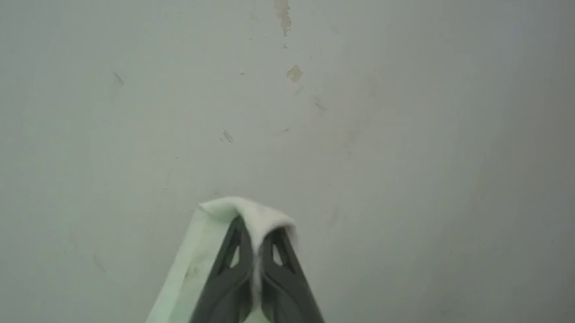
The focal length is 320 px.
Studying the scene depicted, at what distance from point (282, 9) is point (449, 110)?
0.778 feet

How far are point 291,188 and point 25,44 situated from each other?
1.008 ft

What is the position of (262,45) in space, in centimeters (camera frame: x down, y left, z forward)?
(-12.2, 2.7, 34.6)

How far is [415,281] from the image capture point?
1.552 feet

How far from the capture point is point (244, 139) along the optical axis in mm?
363

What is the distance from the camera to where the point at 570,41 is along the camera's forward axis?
1.411 feet

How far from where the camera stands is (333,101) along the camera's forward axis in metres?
0.377

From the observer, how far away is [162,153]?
346 millimetres

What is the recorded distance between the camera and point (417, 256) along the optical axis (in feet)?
1.508

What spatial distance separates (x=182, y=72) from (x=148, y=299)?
28.2 centimetres

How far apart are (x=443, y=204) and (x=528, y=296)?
0.270 metres

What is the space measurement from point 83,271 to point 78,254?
0.024 meters

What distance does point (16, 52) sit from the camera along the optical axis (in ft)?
0.952

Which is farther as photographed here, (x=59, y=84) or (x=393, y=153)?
(x=393, y=153)

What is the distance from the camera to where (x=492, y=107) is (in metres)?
0.431

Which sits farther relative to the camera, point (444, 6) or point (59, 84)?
point (444, 6)

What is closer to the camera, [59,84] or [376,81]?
[59,84]

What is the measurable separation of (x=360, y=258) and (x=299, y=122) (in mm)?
206

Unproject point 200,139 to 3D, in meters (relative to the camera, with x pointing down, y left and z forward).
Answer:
(-0.024, 0.096, 0.352)

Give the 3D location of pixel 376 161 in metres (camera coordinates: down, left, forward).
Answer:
(0.000, -0.109, 0.409)

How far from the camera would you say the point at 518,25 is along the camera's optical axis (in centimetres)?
41.7
